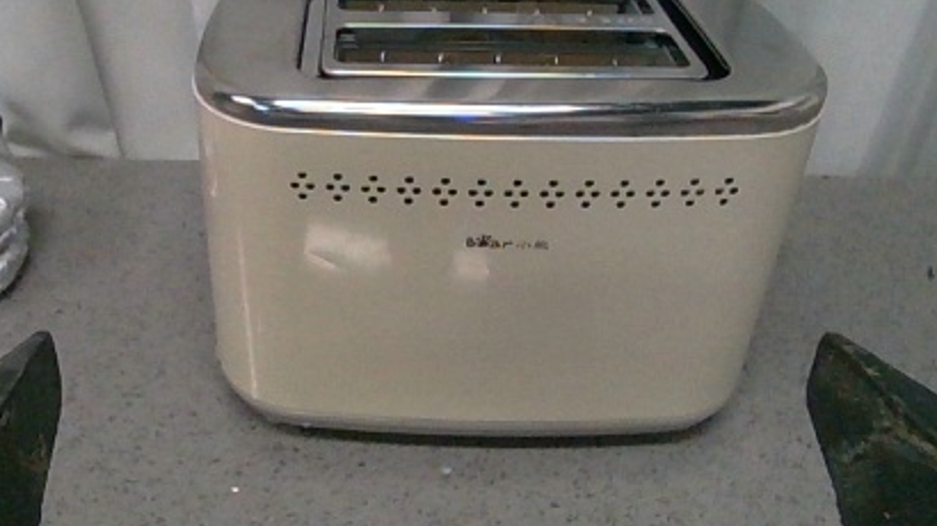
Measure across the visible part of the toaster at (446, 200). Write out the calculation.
Actual size ~ 23.6 cm
Endpoints: (204, 197), (792, 206)
Apparent size = sqrt((792 - 204)**2 + (206 - 197)**2) = 588 px
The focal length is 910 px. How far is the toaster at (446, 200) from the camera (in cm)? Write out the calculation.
Depth = focal length * actual size / apparent size = 910 * 23.6 / 588 = 36.5 cm
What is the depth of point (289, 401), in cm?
41.3
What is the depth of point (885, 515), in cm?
8.6
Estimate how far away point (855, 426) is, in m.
0.091
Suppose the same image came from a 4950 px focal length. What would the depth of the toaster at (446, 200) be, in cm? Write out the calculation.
Depth = focal length * actual size / apparent size = 4950 * 23.6 / 588 = 198.7 cm
